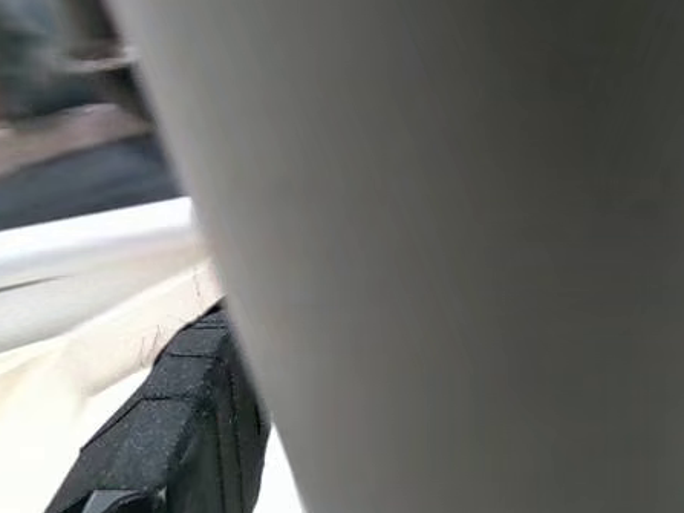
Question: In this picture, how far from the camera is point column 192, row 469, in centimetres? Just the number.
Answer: 6.7

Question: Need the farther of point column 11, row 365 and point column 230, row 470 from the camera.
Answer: point column 11, row 365

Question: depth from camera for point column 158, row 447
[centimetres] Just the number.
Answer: 6.6

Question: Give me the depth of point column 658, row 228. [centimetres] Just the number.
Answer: 4.8

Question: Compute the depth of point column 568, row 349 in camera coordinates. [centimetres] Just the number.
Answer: 5.2

